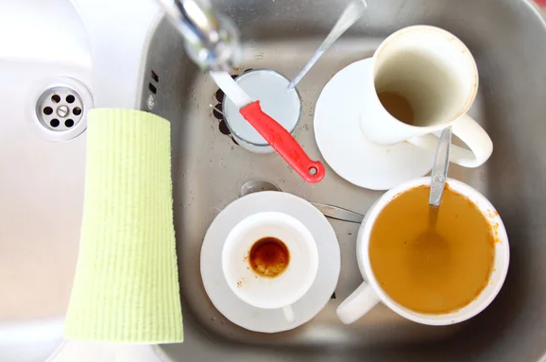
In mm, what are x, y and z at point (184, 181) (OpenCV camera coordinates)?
(-114, 0, 561)

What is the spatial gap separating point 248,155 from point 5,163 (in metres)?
0.34

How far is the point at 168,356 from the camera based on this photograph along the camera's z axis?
0.44m

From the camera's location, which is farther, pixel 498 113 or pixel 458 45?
pixel 498 113

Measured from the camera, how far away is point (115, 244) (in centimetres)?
42

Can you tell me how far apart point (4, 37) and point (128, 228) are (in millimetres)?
377

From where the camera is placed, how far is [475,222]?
0.46m

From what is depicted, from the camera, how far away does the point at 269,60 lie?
59 centimetres

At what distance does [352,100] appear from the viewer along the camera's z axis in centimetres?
55

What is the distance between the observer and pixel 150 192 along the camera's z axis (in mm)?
442

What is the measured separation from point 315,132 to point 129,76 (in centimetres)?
23

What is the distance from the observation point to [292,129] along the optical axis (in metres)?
0.54

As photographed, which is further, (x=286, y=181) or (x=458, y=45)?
(x=286, y=181)

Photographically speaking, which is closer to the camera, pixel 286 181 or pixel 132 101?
pixel 132 101

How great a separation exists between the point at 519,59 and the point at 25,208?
65 centimetres

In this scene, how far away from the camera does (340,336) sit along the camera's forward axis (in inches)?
21.3

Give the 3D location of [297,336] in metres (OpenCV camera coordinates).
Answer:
(0.03, 0.19, 0.54)

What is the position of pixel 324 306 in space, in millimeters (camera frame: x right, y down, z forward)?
(63, 154, 534)

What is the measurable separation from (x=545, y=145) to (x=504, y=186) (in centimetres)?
7

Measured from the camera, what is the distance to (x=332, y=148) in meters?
0.54

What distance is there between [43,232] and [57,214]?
29 millimetres
